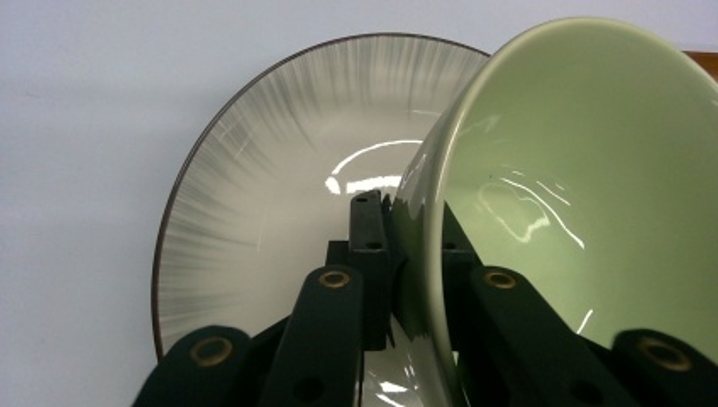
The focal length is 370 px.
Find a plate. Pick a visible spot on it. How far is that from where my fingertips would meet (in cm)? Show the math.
Where the fingertips would meet: at (390, 228), depth ~ 11.4 cm
Plate: at (312, 138), depth ~ 14.9 cm
Ahead = object depth - fingertip depth = 14.9 - 11.4 = 3.5 cm
Right of the fingertips ~ -2.8 cm
Down from the fingertips ~ -3.4 cm
Straight-line distance = sqrt(ahead**2 + right**2 + down**2) = sqrt(3.5**2 + (-2.8)**2 + (-3.4)**2) = 5.6 cm
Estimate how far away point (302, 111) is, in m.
0.144
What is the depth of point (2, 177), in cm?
12.5
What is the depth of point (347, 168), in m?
0.153
